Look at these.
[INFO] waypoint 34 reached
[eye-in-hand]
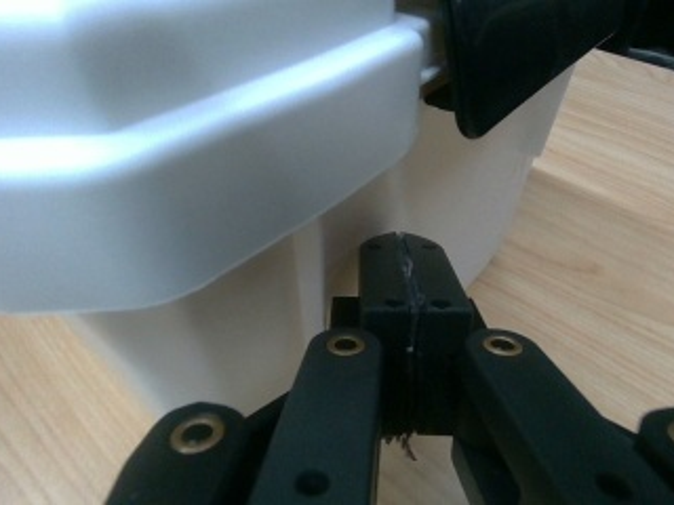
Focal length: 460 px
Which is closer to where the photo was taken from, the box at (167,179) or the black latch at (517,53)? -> Between the box at (167,179) and the black latch at (517,53), the one that comes first in depth is the box.
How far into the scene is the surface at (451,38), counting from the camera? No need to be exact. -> Along the camera's viewing axis, the surface at (451,38) is 8 cm out.
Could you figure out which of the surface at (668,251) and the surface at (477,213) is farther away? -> From the camera's viewpoint, the farther of the surface at (668,251) and the surface at (477,213) is the surface at (668,251).
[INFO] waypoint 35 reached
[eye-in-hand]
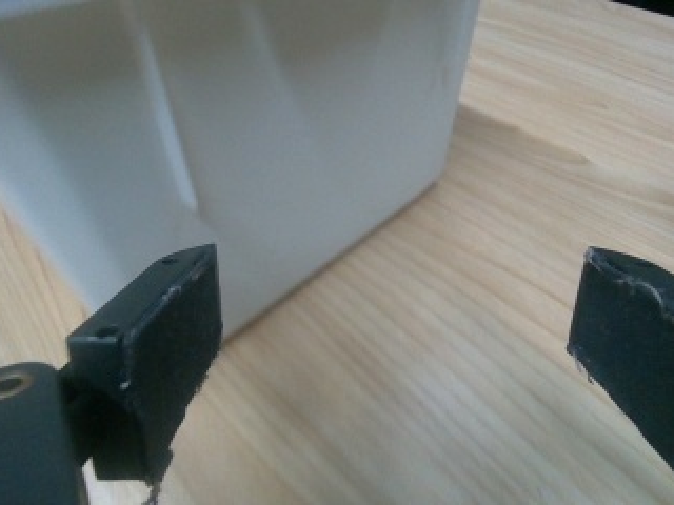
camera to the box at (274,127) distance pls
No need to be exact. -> The depth of the box at (274,127) is 12 cm.
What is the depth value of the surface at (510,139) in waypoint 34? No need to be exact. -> Along the camera's viewing axis, the surface at (510,139) in waypoint 34 is 16 cm out.
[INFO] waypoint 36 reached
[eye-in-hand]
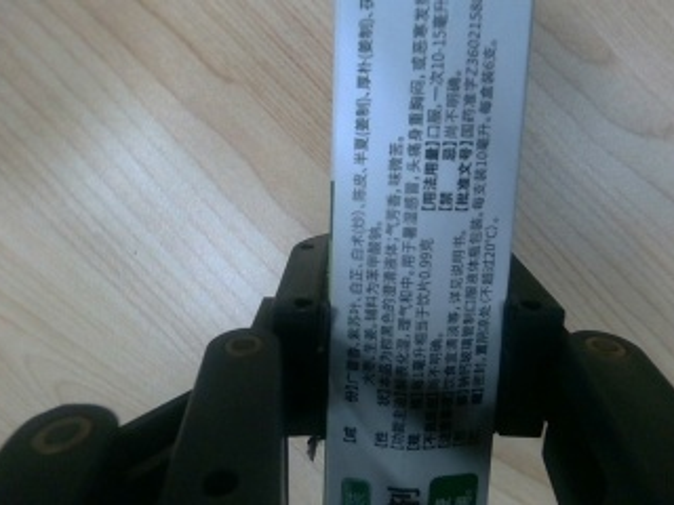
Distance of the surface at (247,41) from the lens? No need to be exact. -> The picture puts the surface at (247,41) at a depth of 15 cm.
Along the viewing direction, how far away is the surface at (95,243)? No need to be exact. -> The depth of the surface at (95,243) is 17 cm.
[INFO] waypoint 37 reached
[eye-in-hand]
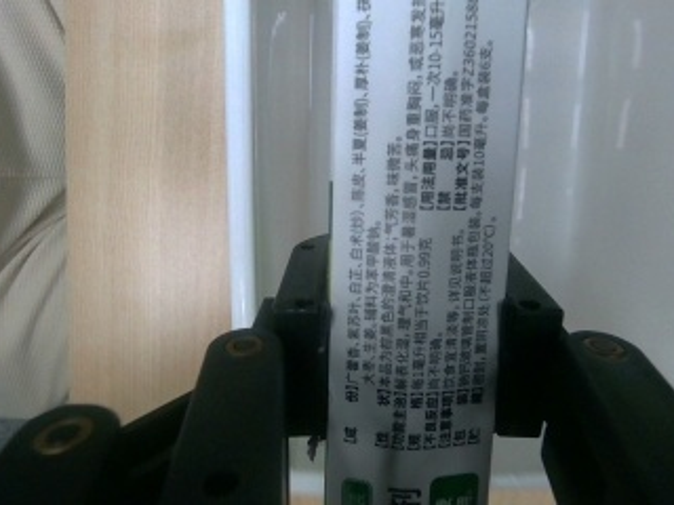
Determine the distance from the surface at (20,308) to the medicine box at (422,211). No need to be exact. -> As the crow flies, the surface at (20,308) to the medicine box at (422,211) is 34 cm.
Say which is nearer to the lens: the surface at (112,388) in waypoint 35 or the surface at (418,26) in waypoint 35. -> When the surface at (112,388) in waypoint 35 and the surface at (418,26) in waypoint 35 are compared by distance to the camera, the closer is the surface at (112,388) in waypoint 35.
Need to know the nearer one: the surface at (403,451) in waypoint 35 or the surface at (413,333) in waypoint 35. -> Comparing how far the surface at (403,451) in waypoint 35 and the surface at (413,333) in waypoint 35 are from the camera, the nearer is the surface at (403,451) in waypoint 35.
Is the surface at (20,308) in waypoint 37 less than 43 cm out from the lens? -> yep
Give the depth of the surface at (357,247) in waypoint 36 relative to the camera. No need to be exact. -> In camera coordinates, the surface at (357,247) in waypoint 36 has a depth of 7 cm.
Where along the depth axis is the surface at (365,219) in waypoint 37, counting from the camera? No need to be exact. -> Seen from the camera, the surface at (365,219) in waypoint 37 lies at a depth of 7 cm.
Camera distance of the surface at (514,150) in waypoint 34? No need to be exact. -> The distance from the camera to the surface at (514,150) in waypoint 34 is 17 cm.
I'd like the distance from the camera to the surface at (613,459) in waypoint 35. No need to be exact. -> Looking through the camera, the surface at (613,459) in waypoint 35 is about 13 cm away.
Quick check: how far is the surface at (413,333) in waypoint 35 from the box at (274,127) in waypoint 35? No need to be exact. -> The surface at (413,333) in waypoint 35 and the box at (274,127) in waypoint 35 sit about 9 cm from each other.
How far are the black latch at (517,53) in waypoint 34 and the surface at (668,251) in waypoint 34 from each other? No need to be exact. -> A string stretched from the black latch at (517,53) in waypoint 34 to the surface at (668,251) in waypoint 34 would measure 18 cm.
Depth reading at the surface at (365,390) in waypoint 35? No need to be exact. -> The surface at (365,390) in waypoint 35 lies at roughly 15 cm from the camera.
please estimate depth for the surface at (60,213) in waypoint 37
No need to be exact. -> The surface at (60,213) in waypoint 37 is at a depth of 33 cm.
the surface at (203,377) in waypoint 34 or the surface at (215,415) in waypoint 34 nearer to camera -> In the comparison between the surface at (203,377) in waypoint 34 and the surface at (215,415) in waypoint 34, the closer to the camera is the surface at (215,415) in waypoint 34.
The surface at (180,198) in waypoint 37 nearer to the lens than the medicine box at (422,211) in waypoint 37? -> nope
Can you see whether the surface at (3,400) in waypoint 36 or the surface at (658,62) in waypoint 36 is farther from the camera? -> Between the surface at (3,400) in waypoint 36 and the surface at (658,62) in waypoint 36, the object deeper in the scene is the surface at (3,400) in waypoint 36.
